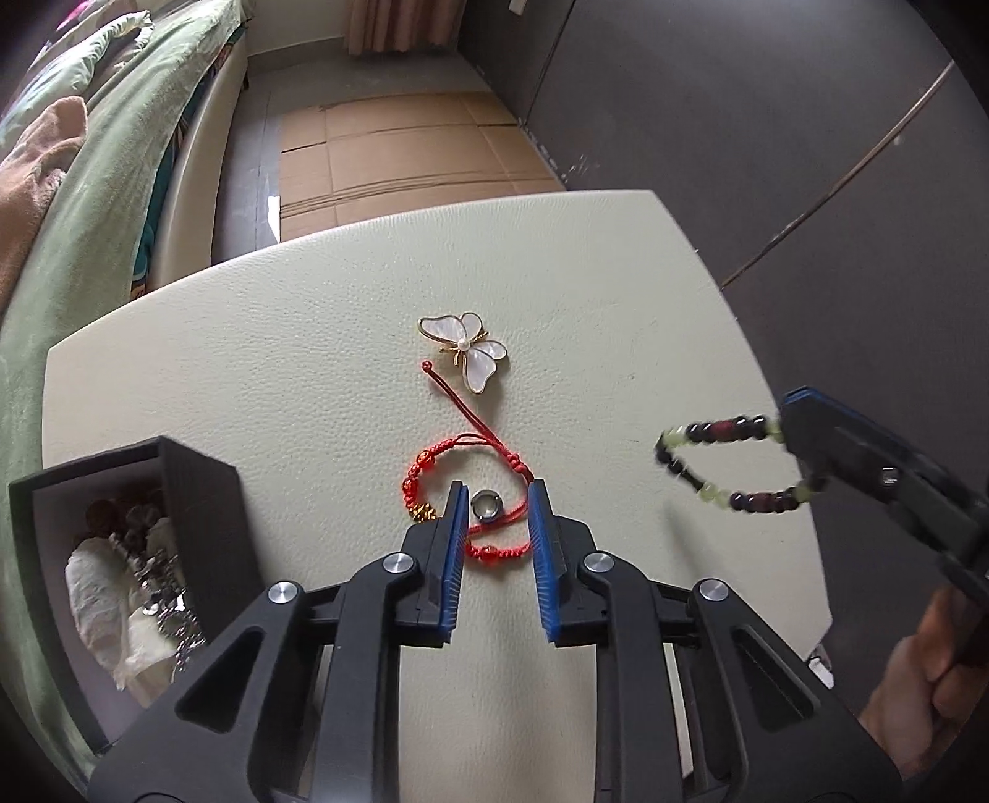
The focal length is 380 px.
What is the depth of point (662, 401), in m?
0.184
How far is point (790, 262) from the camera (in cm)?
41.5
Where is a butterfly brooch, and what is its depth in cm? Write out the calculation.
Location: (462, 335)
Opposite edges: (443, 316), (492, 375)
Size in pixels = sqrt((492 - 443)^2 + (375 - 316)^2) = 77 px
True size ≈ 3.5 cm
Distance = focal length * true size / size in pixels = 380 * 3.5 / 77 = 17.3 cm
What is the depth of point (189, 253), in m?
0.394
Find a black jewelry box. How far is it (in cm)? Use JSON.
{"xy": [204, 500], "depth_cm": 9.2}
